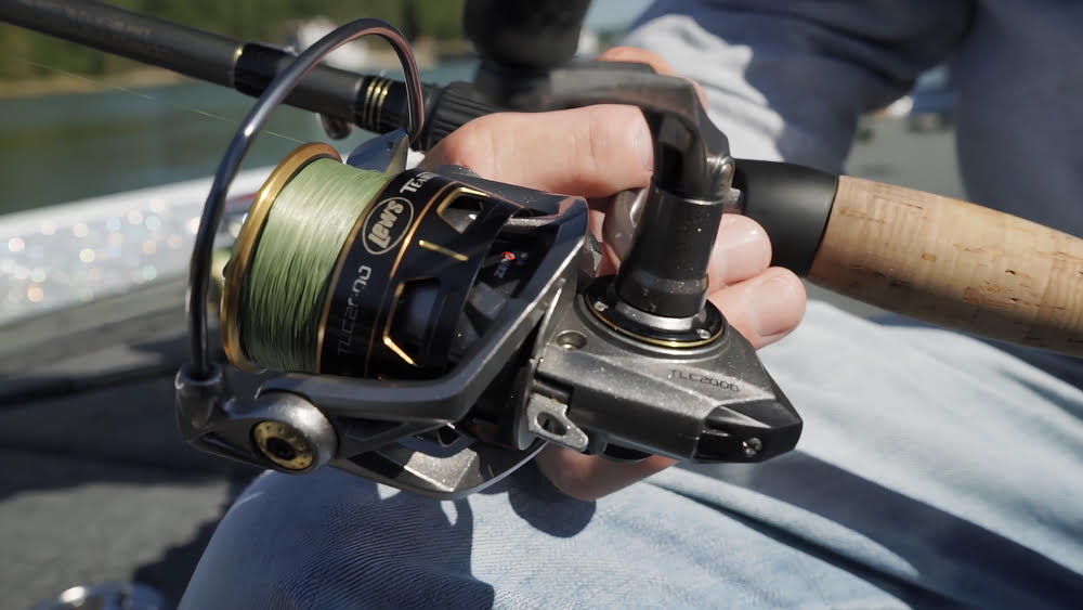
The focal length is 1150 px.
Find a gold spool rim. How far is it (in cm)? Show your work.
Location: (250, 243)
Edges: (226, 355), (302, 145)
Size in pixels = √((302 - 226)² + (355 - 145)²) = 223 px
Real size ≈ 4.4 cm
Depth = focal length × real size / size in pixels = 1150 × 4.4 / 223 = 22.7 cm
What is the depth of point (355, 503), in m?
0.269
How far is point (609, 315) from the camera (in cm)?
22.2
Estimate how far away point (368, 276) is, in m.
0.220
